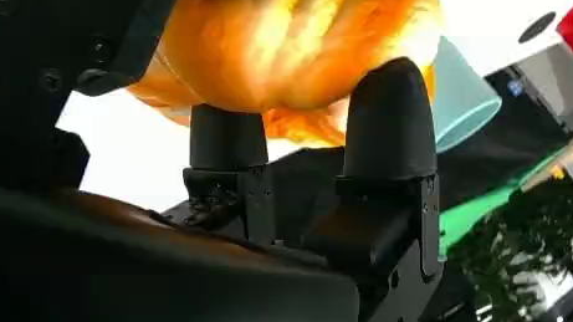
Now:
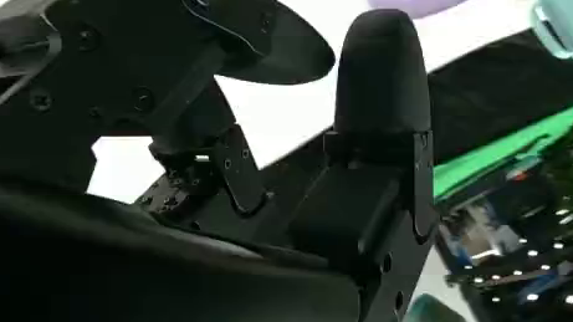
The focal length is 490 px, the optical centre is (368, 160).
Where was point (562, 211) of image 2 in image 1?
[482, 310]
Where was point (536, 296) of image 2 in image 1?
out of view
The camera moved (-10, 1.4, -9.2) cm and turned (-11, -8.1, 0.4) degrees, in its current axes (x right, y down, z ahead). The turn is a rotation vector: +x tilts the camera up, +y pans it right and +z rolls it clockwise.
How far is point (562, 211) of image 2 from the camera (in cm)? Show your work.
Match in image 1: (482, 310)
Lens distortion: small
Without the rotation = (482, 310) rotated by (11, 8.1, -0.4) degrees = (553, 215)
Disparity in x = 553 − 562 = -9 px, too small to triangulate
Estimated depth ≈ 403.9 cm
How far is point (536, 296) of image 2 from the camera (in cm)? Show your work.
Match in image 1: out of view, so can't triangulate
Estimated depth ≈ 464.0 cm
